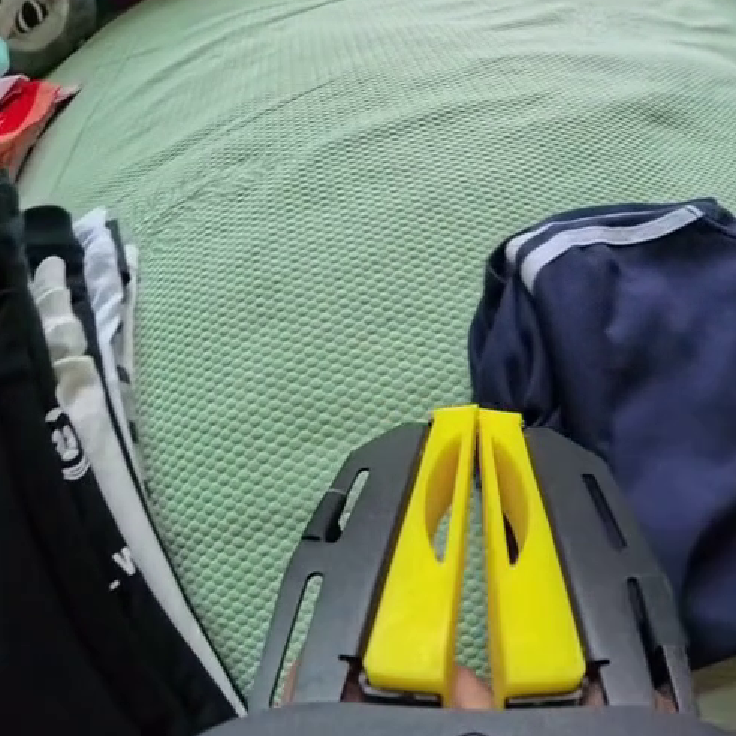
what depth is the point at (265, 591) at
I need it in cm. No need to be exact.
24 cm
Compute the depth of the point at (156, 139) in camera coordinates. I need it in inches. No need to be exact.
19 in
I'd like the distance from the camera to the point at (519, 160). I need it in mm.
348 mm
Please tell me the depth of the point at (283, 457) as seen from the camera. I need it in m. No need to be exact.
0.27 m
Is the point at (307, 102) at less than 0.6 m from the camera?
yes
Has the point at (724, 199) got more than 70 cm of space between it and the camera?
no
